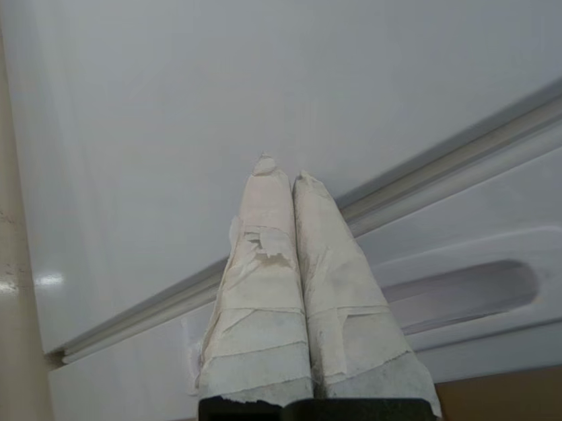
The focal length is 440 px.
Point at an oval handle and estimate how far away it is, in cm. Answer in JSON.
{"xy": [466, 295], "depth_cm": 11.8}
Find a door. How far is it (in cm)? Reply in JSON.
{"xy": [561, 195], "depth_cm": 10.6}
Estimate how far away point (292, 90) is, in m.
0.161
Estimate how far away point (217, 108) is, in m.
0.185
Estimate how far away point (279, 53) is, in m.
0.167
